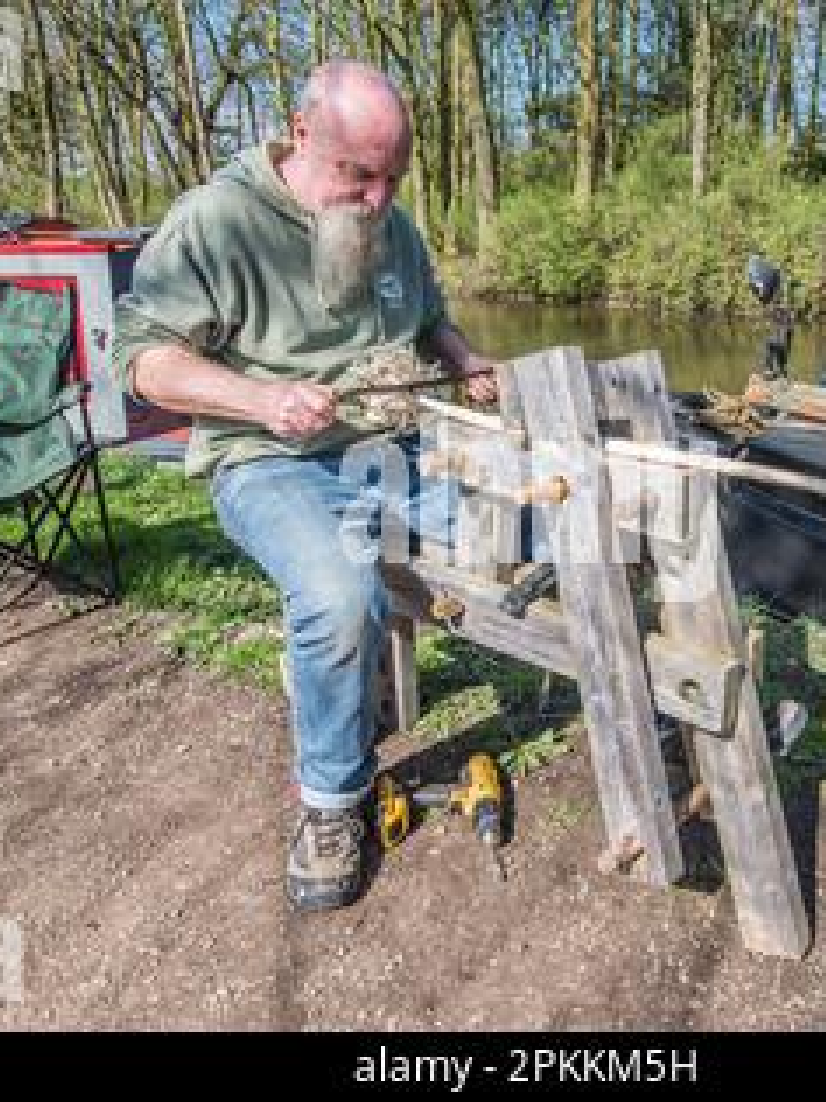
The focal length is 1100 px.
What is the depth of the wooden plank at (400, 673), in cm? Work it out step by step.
Opposite edges: (399, 617), (404, 731)
Actual size ≈ 34.5 cm
Size in the image = √((404 − 399)² + (731 − 617)²) = 114 px
Depth = focal length × actual size / size in the image = 1100 × 34.5 / 114 = 332.9 cm
